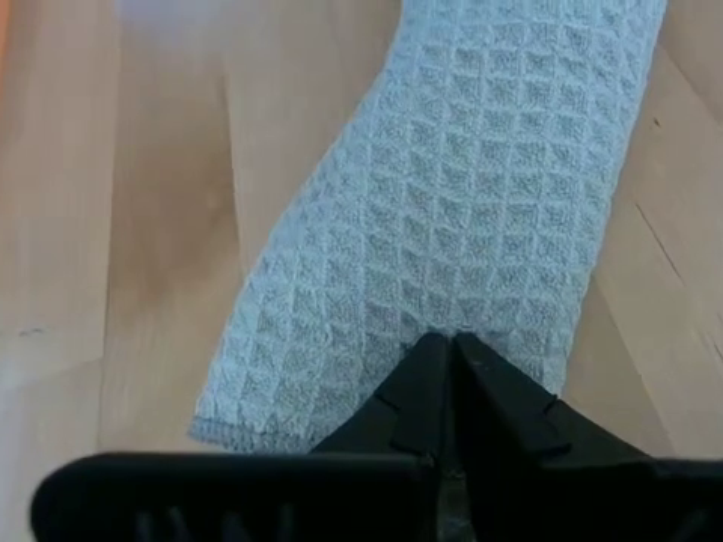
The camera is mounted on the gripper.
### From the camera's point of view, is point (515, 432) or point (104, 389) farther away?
point (104, 389)

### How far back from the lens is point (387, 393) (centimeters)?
7.4 centimetres

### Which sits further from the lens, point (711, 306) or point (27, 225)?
point (27, 225)

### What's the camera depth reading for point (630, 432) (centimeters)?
9.4 centimetres

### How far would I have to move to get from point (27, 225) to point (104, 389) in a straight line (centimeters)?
7.3 centimetres

